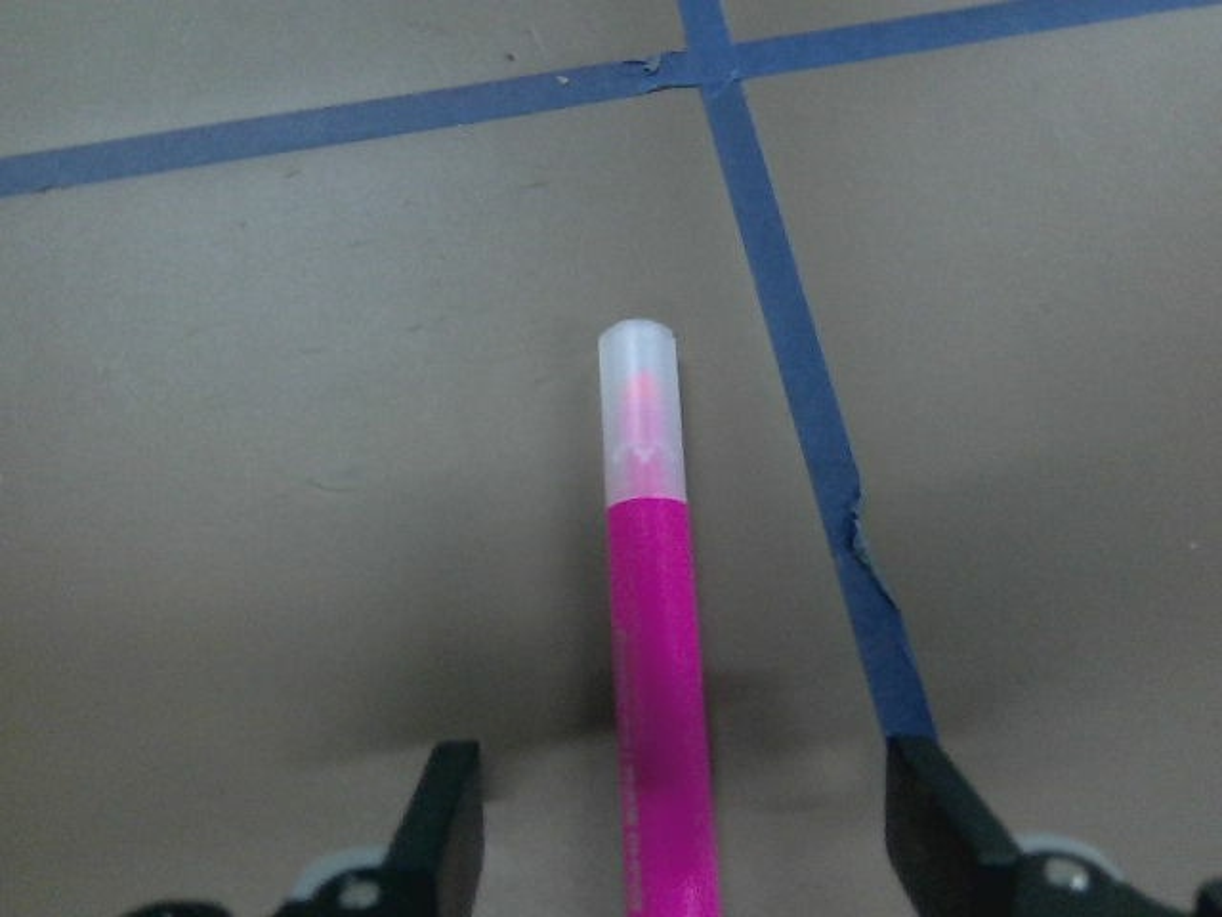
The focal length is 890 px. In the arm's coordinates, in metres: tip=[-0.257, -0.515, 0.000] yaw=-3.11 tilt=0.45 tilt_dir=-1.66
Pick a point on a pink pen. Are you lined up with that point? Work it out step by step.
Pink pen: at (661, 648)
Going straight down, the gripper lands at: (680, 778)
Gap right in the image ≈ -0.004 m
Gap up in the image ≈ 0.022 m
Image right, in the arm's axes = (cos(yaw), sin(yaw)) = (cos(-3.11), sin(-3.11)) = (-1.000, -0.032)
Image up, in the arm's axes = (-sin(yaw), cos(yaw)) = (0.032, -1.000)
Move = gap right × image right + gap up × image up = -0.004 × (-1.000, -0.032) + 0.022 × (0.032, -1.000) = (0.005, -0.022) m
New position = tip + move = (-0.257, -0.515) + (0.005, -0.022) = (-0.252, -0.537) m
Length of the move = √(0.005² + (-0.022)²) = 0.023 m
Lined up (within 0.02 m)? 0.023 ≥ 0.02, so no
